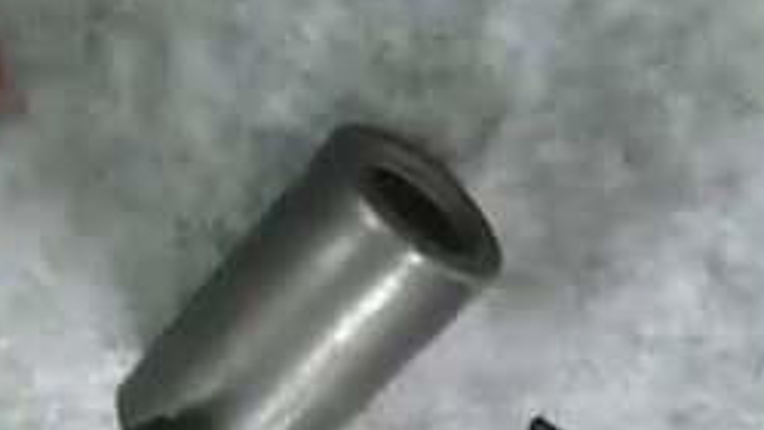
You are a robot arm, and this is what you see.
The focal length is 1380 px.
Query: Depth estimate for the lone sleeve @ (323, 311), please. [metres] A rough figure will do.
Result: 0.11
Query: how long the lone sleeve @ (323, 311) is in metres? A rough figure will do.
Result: 0.03
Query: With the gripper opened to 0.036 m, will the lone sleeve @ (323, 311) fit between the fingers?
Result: yes
